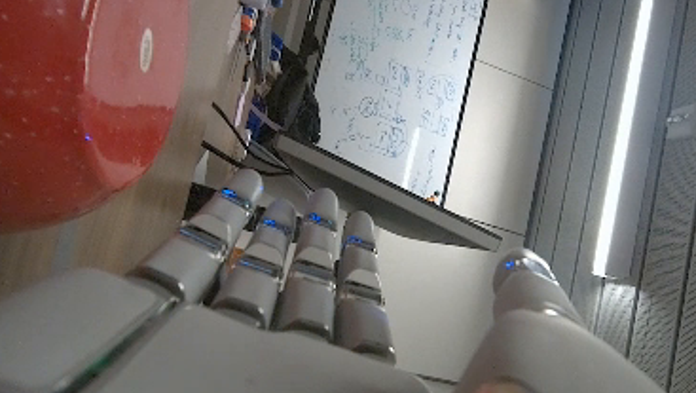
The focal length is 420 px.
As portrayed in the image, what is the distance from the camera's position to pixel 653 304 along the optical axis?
4.841 feet

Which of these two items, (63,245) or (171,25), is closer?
(171,25)

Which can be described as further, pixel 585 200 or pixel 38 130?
pixel 585 200

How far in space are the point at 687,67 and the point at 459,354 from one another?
5.381ft

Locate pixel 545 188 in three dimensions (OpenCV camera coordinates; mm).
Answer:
(1134, -36, 2308)

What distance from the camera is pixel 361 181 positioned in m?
0.613

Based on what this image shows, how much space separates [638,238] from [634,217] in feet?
0.270

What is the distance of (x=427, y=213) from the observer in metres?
0.622

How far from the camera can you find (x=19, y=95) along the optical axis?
115mm

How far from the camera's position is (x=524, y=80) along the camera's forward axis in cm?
243.2

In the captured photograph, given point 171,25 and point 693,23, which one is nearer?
point 171,25

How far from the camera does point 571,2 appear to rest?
2.507m

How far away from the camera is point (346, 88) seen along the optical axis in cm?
208.1

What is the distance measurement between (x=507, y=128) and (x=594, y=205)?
0.688 metres

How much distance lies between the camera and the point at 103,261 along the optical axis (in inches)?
12.23

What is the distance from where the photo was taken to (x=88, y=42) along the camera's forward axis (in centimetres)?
12.5

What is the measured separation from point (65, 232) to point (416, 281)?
2.143 m

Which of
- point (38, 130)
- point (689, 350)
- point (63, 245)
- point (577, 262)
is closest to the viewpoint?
point (38, 130)

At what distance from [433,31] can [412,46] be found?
138 millimetres

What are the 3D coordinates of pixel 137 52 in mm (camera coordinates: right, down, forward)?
(-70, -44, 154)

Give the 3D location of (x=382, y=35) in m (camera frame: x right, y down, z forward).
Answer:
(0.180, -0.726, 2.126)

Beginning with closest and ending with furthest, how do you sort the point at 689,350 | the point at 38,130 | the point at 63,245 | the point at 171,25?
the point at 38,130 < the point at 171,25 < the point at 63,245 < the point at 689,350

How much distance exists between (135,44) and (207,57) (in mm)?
335
